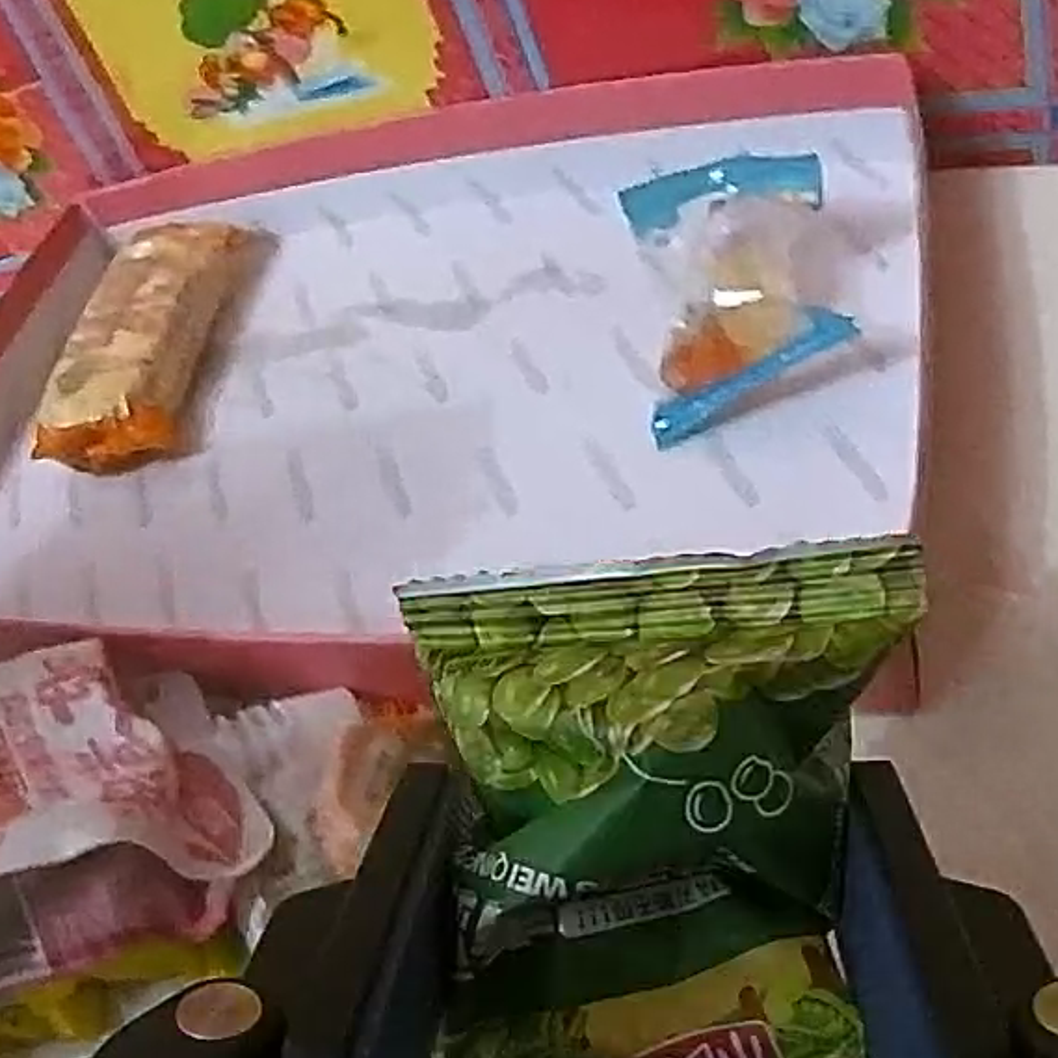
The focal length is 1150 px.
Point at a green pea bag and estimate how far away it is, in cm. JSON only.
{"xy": [648, 731], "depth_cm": 10.4}
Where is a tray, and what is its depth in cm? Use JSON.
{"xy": [430, 387], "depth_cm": 28.3}
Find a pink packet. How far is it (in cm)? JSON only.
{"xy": [26, 824], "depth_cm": 16.1}
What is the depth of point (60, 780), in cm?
17.5
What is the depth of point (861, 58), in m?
0.274
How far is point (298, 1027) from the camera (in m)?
0.073
